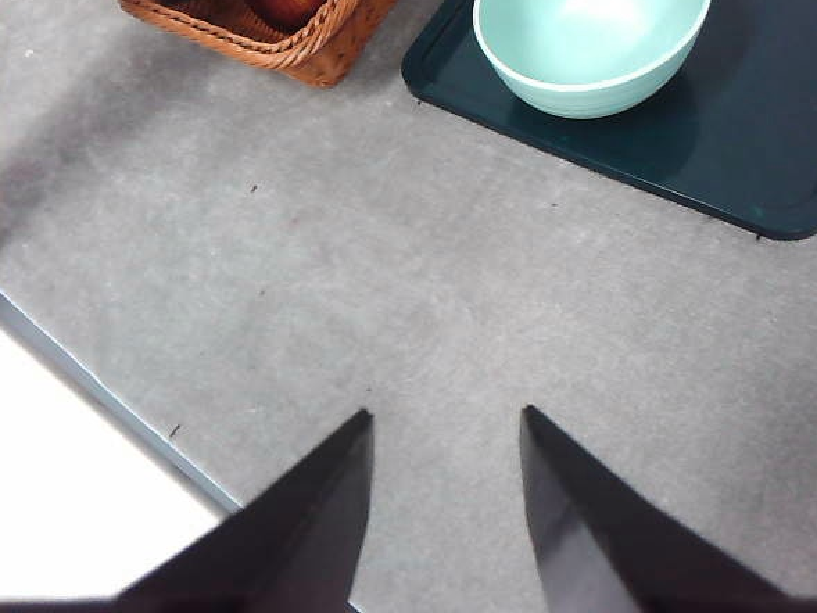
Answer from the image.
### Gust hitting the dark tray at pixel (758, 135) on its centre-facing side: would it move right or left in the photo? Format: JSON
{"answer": "right"}

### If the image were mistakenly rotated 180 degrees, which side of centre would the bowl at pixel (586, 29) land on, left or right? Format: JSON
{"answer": "left"}

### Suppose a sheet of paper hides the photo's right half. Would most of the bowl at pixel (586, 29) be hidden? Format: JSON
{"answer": "yes"}

